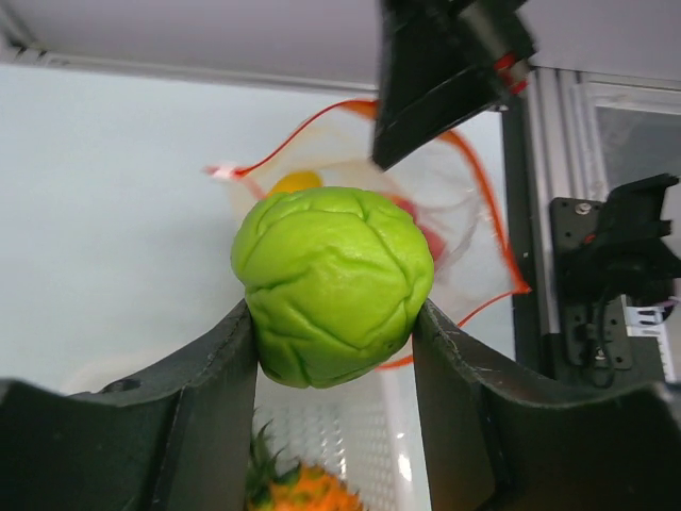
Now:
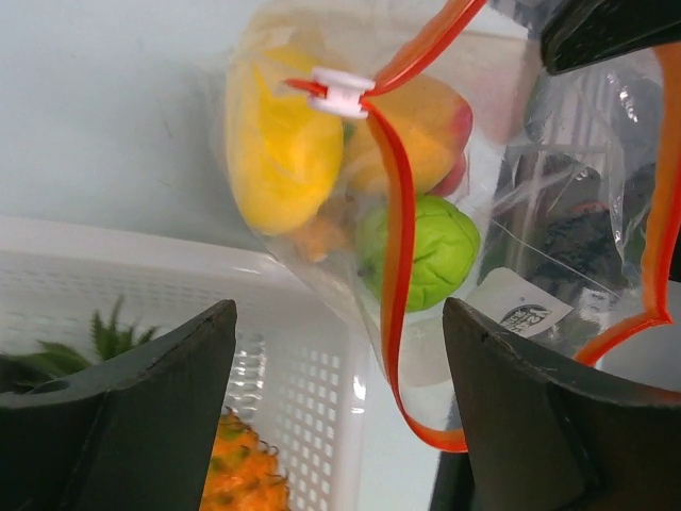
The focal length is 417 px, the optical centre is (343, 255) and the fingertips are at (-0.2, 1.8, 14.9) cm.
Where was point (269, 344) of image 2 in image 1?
[342, 415]
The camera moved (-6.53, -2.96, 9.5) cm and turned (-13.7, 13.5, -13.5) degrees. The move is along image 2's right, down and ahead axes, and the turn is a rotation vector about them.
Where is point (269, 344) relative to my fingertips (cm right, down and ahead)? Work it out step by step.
Same point in image 1: (342, 415)
Lens distortion: small
Corrected for the turn = (342, 415) rotated by (13.7, -13.5, 13.5) degrees = (220, 297)
Parallax in x = 220 - 269 = -49 px
Pixels from centre = 220 - 343 = -123 px
Depth = (focal length * move right - pixels from centre * move ahead) / parallax = (417 * (-6.53) - (-123) * 9.5) / (-49) = (-2723.01 - (-1168.5)) / (-49) = -1554.51 / (-49) = 31.7 cm
Right of the camera = (x - centre x) * depth / focal length = (269 - 343) * 31.7 / 417 = -5.6 cm
Down from the camera = (y - centre y) * depth / focal length = (344 - 255) * 31.7 / 417 = 6.8 cm
Offset = (right, down, depth) - fingertips = (-5.6, 6.8, 31.7) - (-0.2, 1.8, 14.9) = (-5.4, 5.0, 16.8) cm
Would the fingertips close on that exact spot? no
